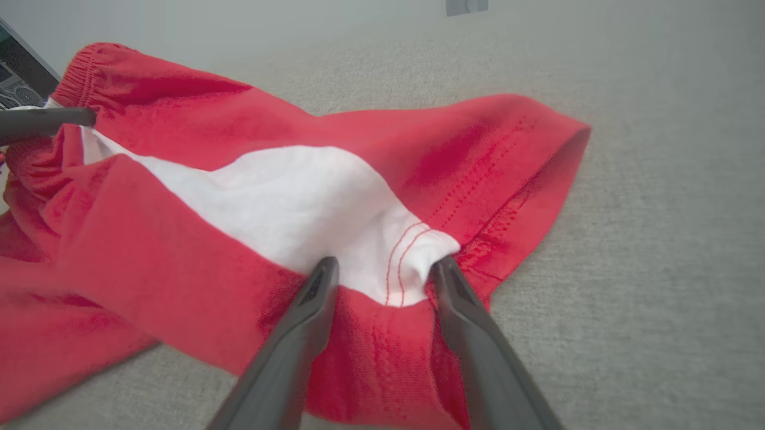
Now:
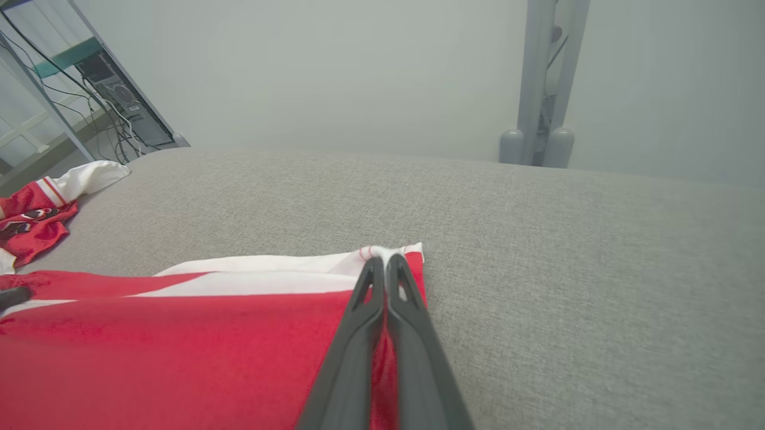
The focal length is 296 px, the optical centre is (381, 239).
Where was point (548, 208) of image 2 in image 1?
[485, 14]
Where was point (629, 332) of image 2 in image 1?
[565, 42]
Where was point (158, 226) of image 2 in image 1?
hidden
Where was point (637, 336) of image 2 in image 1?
[572, 42]
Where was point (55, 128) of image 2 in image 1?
out of view
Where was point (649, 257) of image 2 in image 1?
[571, 13]
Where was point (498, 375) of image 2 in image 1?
[469, 85]
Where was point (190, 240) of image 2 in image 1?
hidden
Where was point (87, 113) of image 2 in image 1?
out of view
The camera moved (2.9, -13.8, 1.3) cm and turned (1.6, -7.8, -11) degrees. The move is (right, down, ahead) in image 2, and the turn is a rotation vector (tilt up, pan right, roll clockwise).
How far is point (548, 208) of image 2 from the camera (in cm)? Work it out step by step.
Same point in image 1: (485, 14)
Lens distortion: small
Corrected for the turn = (485, 14) rotated by (-1.6, 7.8, 11) degrees = (573, 41)
Parallax in y = 41 - 208 = -167 px
Pixels from centre = 41 - 239 = -198 px
Depth = (focal length * move down - pixels from centre * move ahead) / parallax = (296 * (-13.8) - (-198) * 1.3) / (-167) = (-4084.8 - (-257.4)) / (-167) = -3827.4 / (-167) = 22.9 cm
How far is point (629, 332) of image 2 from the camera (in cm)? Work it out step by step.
Same point in image 1: (565, 42)
Lens distortion: small
Corrected for the turn = (565, 42) rotated by (-1.6, 7.8, 11) degrees = (661, 79)
Parallax in y = 79 - 332 = -253 px
Pixels from centre = 79 - 239 = -160 px
Depth = (focal length * move down - pixels from centre * move ahead) / parallax = (296 * (-13.8) - (-160) * 1.3) / (-253) = (-4084.8 - (-208)) / (-253) = -3876.8 / (-253) = 15.3 cm
